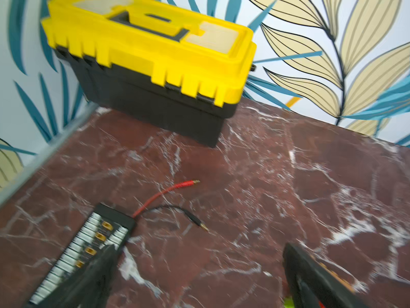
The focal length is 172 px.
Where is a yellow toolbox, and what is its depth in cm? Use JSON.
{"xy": [153, 53], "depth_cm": 26.1}
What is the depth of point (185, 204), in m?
0.302
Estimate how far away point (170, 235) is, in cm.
27.1
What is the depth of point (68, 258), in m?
0.222
